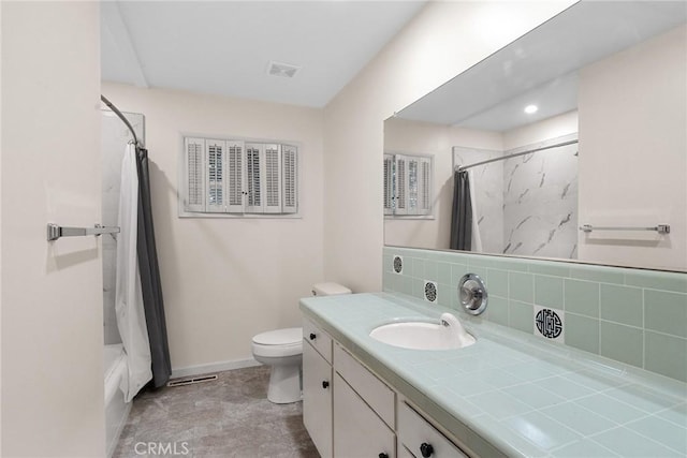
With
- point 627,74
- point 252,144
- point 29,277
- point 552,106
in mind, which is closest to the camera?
point 29,277

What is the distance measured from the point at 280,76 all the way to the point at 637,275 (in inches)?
99.1

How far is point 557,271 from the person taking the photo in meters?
1.12

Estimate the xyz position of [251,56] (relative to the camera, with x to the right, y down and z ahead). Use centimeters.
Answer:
(-64, -120, 230)

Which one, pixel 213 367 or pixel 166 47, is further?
pixel 213 367

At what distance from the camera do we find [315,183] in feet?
10.8

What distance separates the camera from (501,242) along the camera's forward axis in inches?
55.5

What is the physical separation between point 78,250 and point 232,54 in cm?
173

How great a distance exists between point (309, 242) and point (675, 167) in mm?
2720

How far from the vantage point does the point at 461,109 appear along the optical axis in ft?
5.27

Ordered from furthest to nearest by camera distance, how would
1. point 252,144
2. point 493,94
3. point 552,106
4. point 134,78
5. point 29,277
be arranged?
point 252,144, point 134,78, point 493,94, point 552,106, point 29,277

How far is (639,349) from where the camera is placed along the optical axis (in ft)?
2.97

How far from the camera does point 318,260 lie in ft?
10.9

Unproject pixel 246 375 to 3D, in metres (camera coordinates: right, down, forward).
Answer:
(-0.84, 1.27, 2.87)

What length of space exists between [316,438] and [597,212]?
162cm

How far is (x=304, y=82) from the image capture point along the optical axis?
8.86 ft

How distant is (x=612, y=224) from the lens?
101cm

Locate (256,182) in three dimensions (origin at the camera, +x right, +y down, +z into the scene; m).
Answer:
(-0.81, -0.43, 3.06)

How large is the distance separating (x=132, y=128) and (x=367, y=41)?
185cm

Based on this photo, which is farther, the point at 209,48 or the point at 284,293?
the point at 284,293

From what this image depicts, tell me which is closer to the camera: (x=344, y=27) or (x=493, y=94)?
(x=493, y=94)

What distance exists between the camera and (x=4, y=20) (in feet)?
2.25

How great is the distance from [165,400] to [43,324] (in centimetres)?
196
